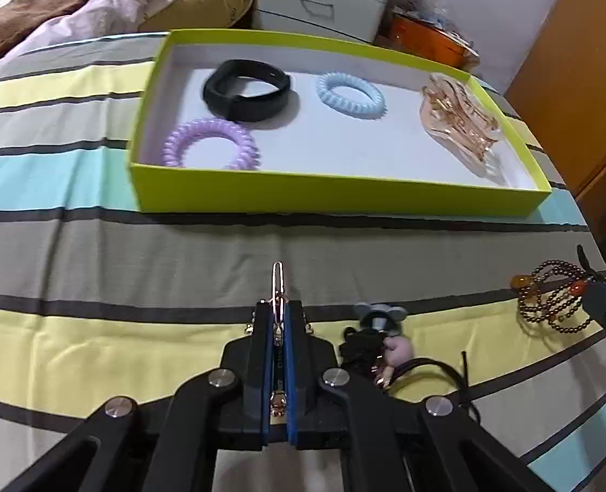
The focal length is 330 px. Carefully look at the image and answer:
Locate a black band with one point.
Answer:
[246, 97]

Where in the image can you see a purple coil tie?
(210, 144)

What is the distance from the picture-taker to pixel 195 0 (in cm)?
62.1

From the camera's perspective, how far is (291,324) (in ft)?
0.341

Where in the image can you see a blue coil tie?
[350,101]

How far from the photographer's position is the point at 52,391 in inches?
3.96

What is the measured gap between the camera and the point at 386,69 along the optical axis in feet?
0.850

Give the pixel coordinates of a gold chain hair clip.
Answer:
(277,286)

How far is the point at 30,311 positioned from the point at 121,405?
0.311 ft

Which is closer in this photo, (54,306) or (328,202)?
(54,306)

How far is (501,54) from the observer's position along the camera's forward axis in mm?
1063

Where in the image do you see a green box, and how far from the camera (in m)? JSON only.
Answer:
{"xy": [336, 194], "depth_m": 0.162}

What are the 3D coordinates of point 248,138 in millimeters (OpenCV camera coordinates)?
(-31, -62, 185)

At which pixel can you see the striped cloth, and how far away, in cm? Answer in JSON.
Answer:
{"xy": [38, 248], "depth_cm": 12.8}

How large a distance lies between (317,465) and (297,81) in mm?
251

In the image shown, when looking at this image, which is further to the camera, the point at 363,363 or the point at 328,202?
the point at 328,202

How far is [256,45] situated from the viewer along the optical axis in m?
0.224

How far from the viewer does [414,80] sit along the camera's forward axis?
10.63 inches

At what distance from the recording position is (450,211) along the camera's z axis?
19.4cm

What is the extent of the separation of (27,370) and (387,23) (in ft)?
4.263

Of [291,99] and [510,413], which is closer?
[510,413]

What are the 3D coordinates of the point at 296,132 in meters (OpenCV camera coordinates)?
(-0.004, -0.073, 0.205)

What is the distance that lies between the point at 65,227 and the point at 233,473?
140mm
